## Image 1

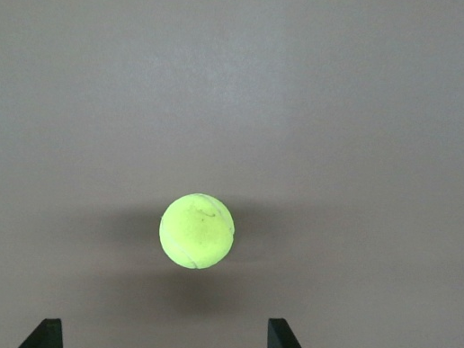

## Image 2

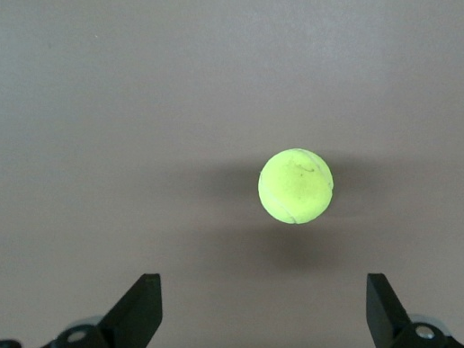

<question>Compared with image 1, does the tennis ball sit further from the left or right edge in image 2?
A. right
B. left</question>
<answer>B</answer>
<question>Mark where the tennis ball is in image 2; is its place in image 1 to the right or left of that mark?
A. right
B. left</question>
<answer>B</answer>
